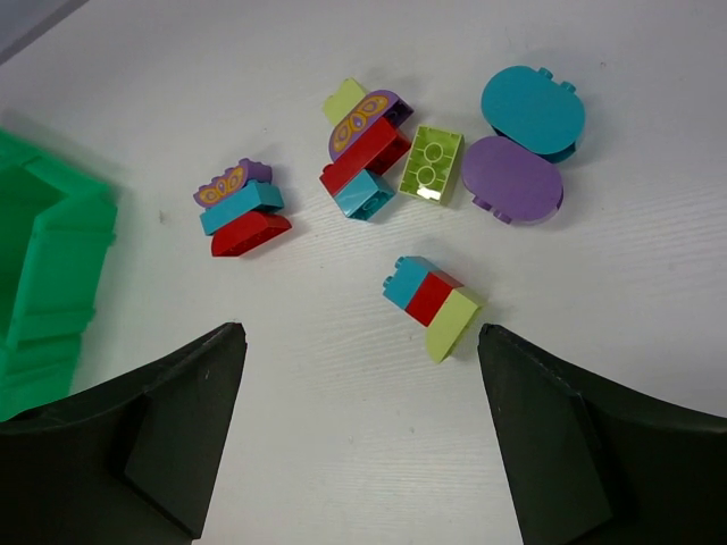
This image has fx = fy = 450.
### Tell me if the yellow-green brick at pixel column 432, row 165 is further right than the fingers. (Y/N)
Y

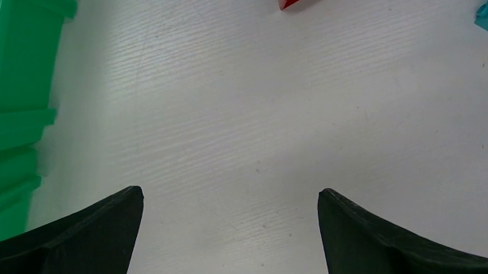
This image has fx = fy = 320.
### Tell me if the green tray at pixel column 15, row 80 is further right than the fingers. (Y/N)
N

